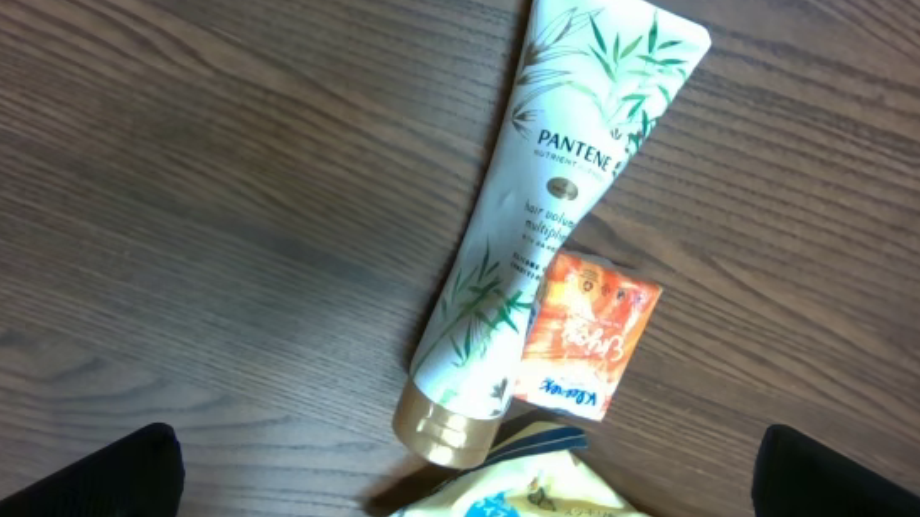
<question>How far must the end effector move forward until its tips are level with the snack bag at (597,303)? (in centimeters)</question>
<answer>That'd be 14.3 cm.</answer>
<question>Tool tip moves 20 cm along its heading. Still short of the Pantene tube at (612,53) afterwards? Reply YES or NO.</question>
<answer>NO</answer>
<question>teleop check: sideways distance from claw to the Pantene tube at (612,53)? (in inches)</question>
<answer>Approximately 2.4 in right.</answer>
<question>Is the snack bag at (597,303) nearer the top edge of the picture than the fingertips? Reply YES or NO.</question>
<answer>YES.</answer>
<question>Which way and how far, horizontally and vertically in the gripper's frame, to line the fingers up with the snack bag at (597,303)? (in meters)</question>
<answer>You'd move 0.063 m right and 0.054 m down.</answer>
